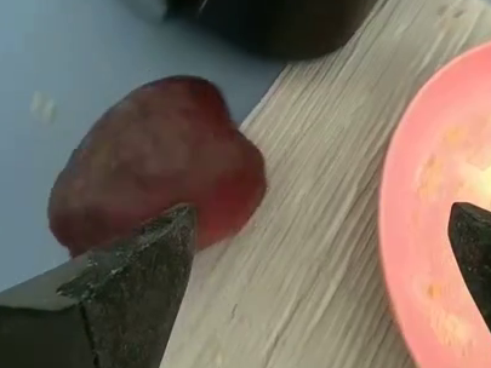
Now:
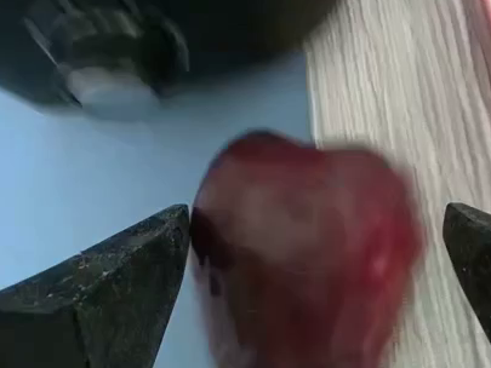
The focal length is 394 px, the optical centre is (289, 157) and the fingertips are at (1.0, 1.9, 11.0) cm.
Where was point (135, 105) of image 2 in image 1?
[146, 9]
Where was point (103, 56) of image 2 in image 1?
out of view
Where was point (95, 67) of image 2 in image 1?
out of view
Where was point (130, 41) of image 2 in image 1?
out of view
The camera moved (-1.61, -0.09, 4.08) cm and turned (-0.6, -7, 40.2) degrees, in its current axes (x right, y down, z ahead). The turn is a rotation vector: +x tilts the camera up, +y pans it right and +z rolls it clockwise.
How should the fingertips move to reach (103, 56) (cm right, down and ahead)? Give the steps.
Same point in image 1: out of view, so can't triangulate
Depth ~ 10.5 cm
Right of the camera = (x - centre x) * depth / focal length = (103 - 289) * 10.5 / 394 = -5.0 cm
Down from the camera = (y - centre y) * depth / focal length = (56 - 157) * 10.5 / 394 = -2.7 cm
Offset = (right, down, depth) - fingertips = (-5.0, -2.7, 10.5) - (1.0, 1.9, 11.0) = (-6.0, -4.6, -0.5) cm
Is that point where the fingertips would close? no
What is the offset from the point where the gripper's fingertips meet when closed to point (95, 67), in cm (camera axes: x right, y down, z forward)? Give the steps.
Same point in image 1: out of view, so can't triangulate
Depth ~ 10.6 cm
Right of the camera = (x - centre x) * depth / focal length = (95 - 289) * 10.6 / 394 = -5.2 cm
Down from the camera = (y - centre y) * depth / focal length = (67 - 157) * 10.6 / 394 = -2.4 cm
Offset = (right, down, depth) - fingertips = (-5.2, -2.4, 10.6) - (1.0, 1.9, 11.0) = (-6.2, -4.3, -0.4) cm
Is that point where the fingertips would close? no
